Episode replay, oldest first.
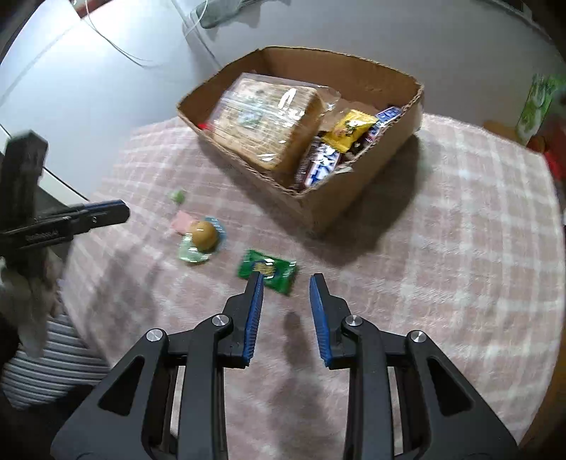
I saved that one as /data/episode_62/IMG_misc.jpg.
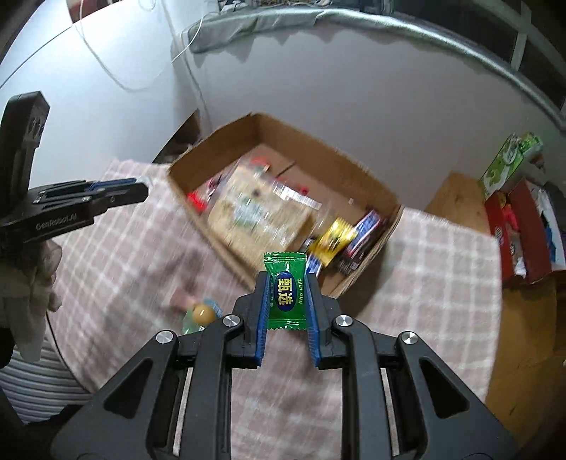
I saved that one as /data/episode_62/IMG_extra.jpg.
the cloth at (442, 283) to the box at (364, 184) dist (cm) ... 15.9
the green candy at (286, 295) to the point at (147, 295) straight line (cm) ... 22.8
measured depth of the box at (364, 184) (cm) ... 23.8
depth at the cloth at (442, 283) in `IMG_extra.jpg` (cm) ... 21.1
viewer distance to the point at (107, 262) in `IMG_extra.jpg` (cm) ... 26.6
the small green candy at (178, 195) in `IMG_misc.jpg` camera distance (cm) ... 25.4
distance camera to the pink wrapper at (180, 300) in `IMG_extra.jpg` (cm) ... 23.3
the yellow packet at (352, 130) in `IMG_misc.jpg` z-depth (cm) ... 17.0
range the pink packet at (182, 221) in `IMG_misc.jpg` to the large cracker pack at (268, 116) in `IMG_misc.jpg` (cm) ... 14.9
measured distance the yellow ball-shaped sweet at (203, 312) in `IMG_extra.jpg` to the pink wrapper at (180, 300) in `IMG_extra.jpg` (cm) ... 4.7
